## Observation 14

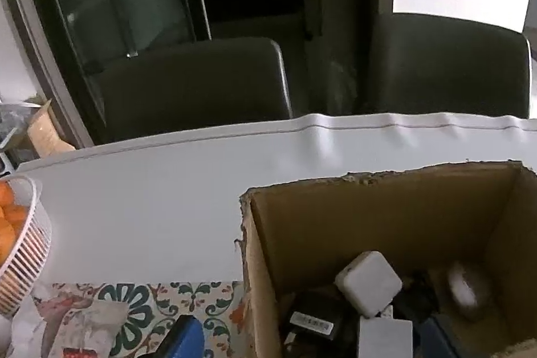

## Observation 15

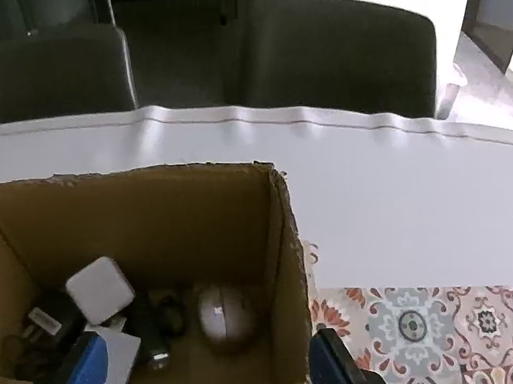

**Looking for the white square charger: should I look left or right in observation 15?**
left

